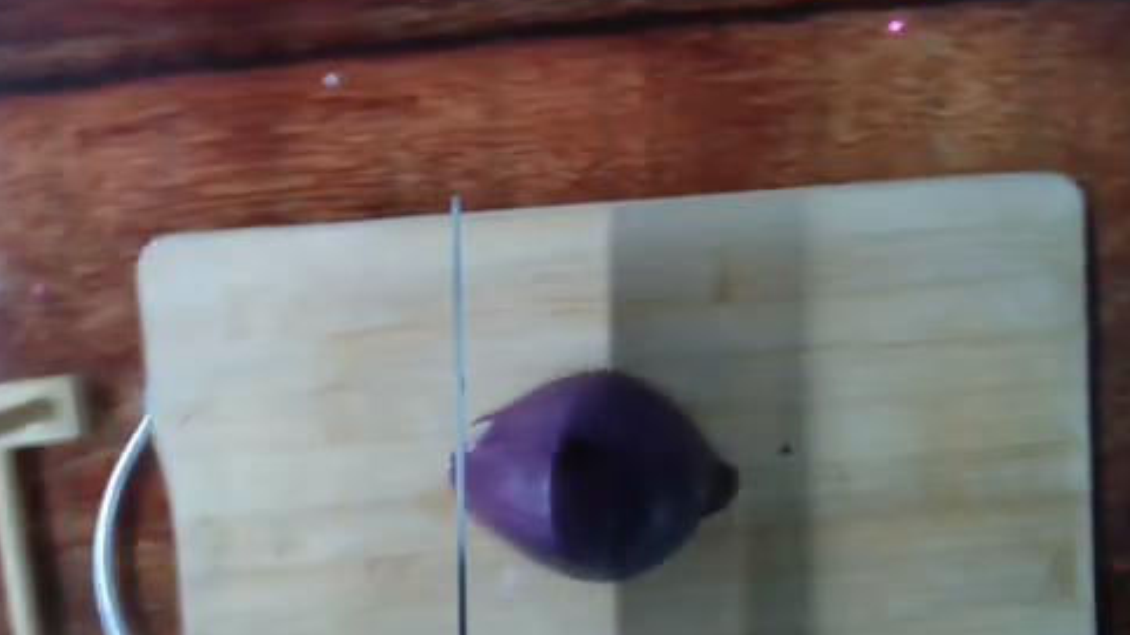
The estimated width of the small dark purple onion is 73 mm.
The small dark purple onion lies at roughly 347 mm from the camera.
